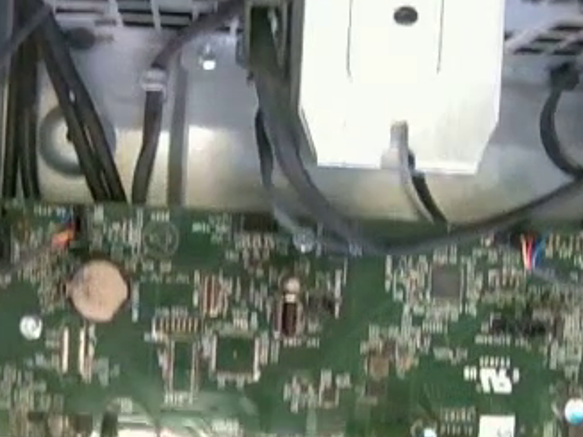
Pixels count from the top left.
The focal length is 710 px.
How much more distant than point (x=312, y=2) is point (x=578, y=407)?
about 0.086 m

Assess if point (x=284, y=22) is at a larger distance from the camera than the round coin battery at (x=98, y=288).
nope

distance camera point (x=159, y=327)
about 0.244 m

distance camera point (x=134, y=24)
about 0.246 m

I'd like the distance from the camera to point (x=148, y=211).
about 0.245 m

